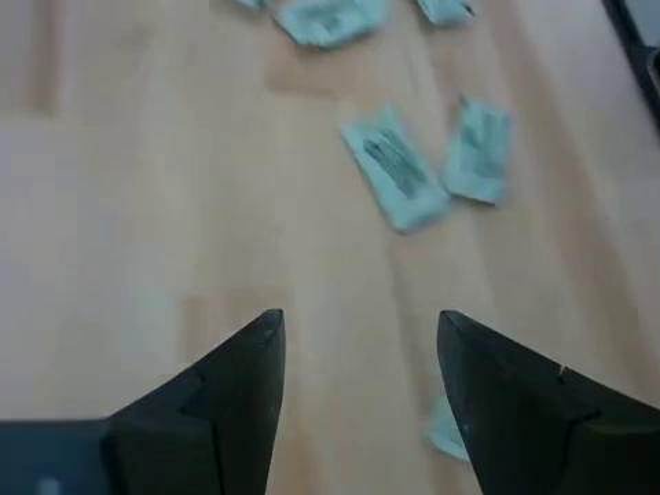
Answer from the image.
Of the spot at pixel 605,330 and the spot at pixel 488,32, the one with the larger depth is the spot at pixel 488,32.
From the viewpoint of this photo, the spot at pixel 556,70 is 259 mm away.
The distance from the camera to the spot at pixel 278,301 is 174 mm.
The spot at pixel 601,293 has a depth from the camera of 213 mm.
